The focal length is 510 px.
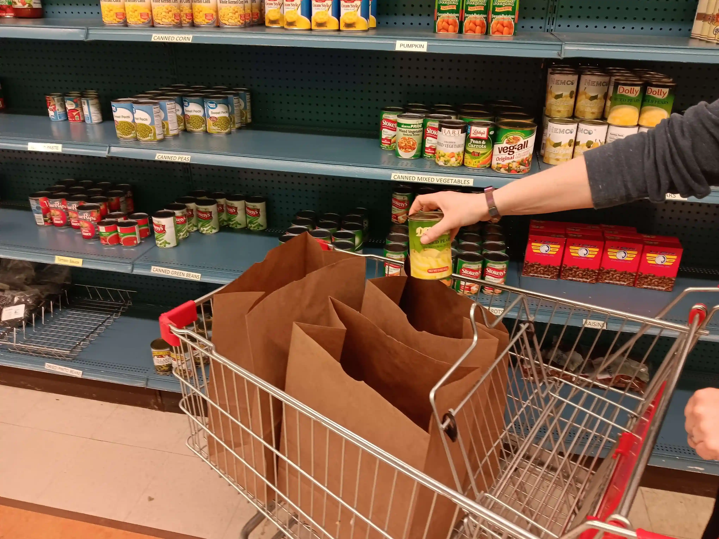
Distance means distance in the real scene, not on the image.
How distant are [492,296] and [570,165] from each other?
84 centimetres

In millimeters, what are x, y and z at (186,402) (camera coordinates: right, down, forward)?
(-374, 286, 1095)

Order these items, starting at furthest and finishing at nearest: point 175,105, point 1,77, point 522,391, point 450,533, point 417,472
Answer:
point 1,77 → point 175,105 → point 522,391 → point 450,533 → point 417,472

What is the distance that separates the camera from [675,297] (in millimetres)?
1763

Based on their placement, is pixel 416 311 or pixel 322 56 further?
pixel 322 56

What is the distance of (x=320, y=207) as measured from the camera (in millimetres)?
2359

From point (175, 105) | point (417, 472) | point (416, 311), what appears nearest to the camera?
point (417, 472)

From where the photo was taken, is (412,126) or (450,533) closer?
(450,533)

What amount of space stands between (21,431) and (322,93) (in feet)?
6.31

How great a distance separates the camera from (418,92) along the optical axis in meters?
2.07

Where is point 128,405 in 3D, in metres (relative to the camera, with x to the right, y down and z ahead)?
(-1.07, 0.63, 2.35)

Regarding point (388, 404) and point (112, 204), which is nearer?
point (388, 404)

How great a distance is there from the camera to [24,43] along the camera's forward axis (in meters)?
2.38

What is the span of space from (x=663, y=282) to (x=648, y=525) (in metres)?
0.87

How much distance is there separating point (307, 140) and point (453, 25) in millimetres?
686

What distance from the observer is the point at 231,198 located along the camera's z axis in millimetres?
2318

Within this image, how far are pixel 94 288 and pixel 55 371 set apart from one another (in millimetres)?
664

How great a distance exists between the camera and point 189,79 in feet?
7.52

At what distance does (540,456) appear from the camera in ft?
3.87

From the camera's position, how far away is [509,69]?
1.97 m

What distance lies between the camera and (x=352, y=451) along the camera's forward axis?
87 centimetres

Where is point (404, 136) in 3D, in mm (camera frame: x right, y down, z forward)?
(154, -461, 1755)

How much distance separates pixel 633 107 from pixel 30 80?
2618 millimetres
